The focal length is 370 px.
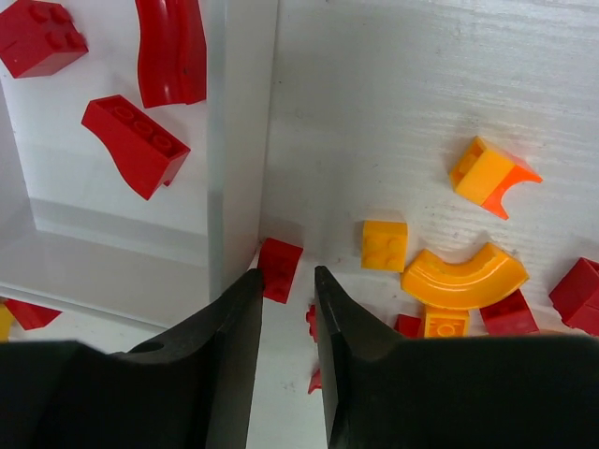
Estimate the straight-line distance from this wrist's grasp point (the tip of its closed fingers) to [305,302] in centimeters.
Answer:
2.3

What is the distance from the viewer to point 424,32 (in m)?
0.107

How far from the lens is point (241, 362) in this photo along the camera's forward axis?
98 millimetres

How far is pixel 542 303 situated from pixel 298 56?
0.416 feet

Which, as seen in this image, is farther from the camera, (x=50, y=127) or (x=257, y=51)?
(x=50, y=127)

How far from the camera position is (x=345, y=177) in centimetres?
13.3

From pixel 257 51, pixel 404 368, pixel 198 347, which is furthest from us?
pixel 257 51

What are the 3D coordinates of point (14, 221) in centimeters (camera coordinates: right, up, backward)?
(-12.3, 0.3, -15.7)

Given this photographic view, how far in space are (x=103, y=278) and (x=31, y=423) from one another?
0.126 m

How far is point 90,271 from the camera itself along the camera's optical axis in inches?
5.73

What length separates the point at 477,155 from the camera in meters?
0.109

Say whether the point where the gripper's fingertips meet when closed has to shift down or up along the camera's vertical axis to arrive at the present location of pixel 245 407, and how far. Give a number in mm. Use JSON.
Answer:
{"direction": "down", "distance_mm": 33}

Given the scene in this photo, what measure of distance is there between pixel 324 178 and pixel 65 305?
10.4 centimetres

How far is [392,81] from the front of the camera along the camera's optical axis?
115 millimetres

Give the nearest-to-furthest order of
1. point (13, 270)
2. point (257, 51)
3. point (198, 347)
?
point (198, 347) < point (257, 51) < point (13, 270)

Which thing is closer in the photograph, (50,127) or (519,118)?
(519,118)

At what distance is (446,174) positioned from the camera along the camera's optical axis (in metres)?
0.125

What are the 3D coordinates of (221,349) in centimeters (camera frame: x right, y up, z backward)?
(-1.6, -2.5, -7.5)

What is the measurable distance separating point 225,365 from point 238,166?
59 millimetres

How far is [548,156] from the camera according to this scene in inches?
4.57

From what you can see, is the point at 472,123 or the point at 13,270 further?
the point at 13,270

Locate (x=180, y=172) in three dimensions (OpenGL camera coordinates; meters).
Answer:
(-0.047, 0.021, -0.142)

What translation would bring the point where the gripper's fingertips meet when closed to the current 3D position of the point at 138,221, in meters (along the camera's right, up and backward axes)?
(-0.064, 0.022, -0.007)

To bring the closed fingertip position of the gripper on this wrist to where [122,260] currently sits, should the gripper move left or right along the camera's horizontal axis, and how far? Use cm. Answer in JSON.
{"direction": "left", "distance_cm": 7.0}

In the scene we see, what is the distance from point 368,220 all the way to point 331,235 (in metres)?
0.016

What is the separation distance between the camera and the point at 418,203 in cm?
13.2

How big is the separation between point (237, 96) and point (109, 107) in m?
0.050
